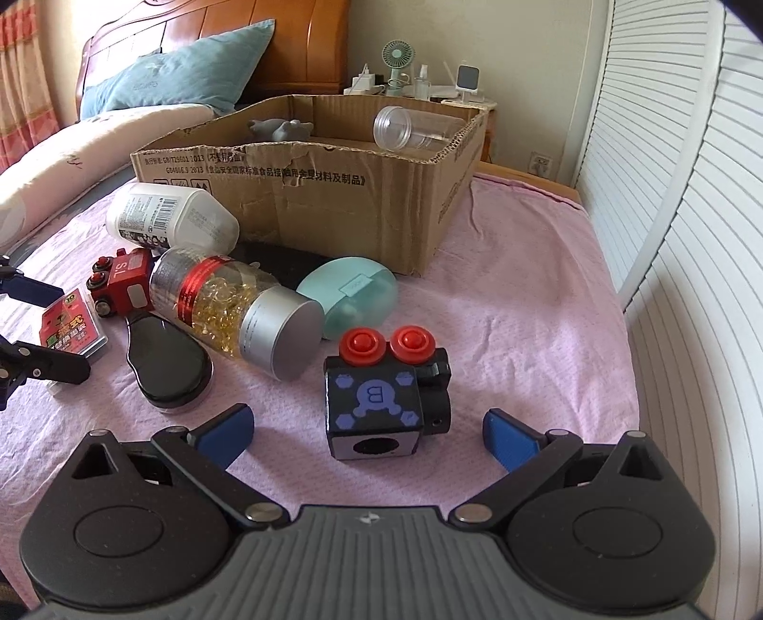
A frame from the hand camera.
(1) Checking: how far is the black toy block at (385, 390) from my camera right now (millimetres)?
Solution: Along the camera's viewing axis, the black toy block at (385, 390) is 130mm out.
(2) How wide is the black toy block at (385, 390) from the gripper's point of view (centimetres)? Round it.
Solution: The black toy block at (385, 390) is roughly 5cm across.
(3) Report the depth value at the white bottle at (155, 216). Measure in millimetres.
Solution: In this image, the depth of the white bottle at (155, 216) is roughly 177mm.
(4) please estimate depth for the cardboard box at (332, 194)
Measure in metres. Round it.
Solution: Seen from the camera, the cardboard box at (332, 194) lies at a depth of 0.19m.
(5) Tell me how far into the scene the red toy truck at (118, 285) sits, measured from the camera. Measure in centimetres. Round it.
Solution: The range from the camera to the red toy truck at (118, 285) is 18cm.
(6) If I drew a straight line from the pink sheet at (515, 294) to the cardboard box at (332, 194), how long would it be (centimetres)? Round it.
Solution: The cardboard box at (332, 194) lies at a distance from the pink sheet at (515, 294) of about 13cm.
